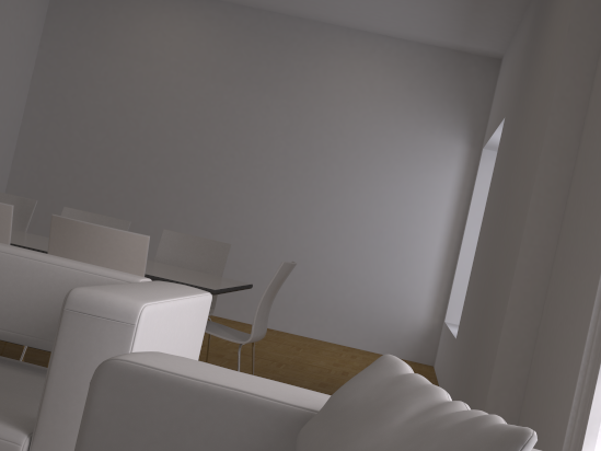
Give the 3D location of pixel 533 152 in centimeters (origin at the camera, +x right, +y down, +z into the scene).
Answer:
(130, -41, 535)

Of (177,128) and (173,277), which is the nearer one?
(173,277)

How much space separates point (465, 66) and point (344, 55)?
137cm

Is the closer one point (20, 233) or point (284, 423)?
point (284, 423)

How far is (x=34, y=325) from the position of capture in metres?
2.83

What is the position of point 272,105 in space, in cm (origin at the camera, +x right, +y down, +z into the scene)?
(-32, -135, 1100)

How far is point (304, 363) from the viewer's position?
851 centimetres

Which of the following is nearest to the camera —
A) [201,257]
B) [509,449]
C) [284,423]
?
[509,449]

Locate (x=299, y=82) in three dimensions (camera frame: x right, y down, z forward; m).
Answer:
(-0.01, -1.61, 10.98)

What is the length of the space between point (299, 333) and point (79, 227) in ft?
21.4

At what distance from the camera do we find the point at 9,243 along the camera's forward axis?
15.3ft

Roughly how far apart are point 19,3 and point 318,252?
4.18 metres

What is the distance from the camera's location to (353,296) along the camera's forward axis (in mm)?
10822

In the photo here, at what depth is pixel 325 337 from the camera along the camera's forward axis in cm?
1084

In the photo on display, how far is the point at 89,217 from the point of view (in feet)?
21.9

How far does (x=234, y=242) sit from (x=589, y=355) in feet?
25.3

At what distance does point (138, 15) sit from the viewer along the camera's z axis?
36.8 feet

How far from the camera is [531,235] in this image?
196 inches

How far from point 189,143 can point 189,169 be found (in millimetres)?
286

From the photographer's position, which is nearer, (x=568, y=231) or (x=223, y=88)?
(x=568, y=231)

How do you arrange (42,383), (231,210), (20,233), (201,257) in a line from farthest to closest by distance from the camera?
(231,210)
(201,257)
(20,233)
(42,383)

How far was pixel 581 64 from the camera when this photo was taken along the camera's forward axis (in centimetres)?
499

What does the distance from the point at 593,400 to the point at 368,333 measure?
7432mm
